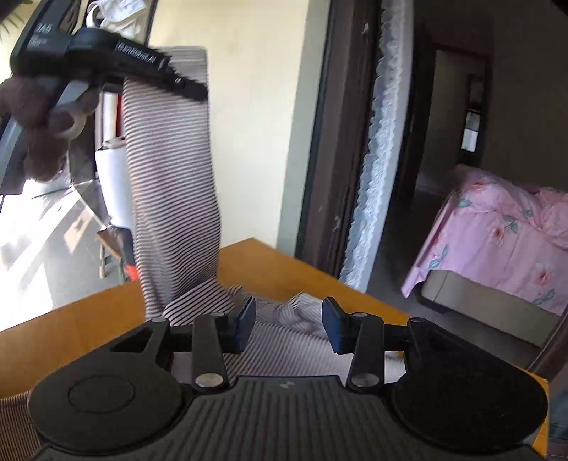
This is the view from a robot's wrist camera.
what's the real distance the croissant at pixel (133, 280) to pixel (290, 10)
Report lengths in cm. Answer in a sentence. This photo doesn't show any croissant.
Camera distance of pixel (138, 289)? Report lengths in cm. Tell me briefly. Close to 31.3 centimetres.
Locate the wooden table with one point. (88, 316)
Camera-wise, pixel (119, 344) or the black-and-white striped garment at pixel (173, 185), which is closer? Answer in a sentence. Pixel (119, 344) is closest.
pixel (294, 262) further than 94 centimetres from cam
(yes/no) No
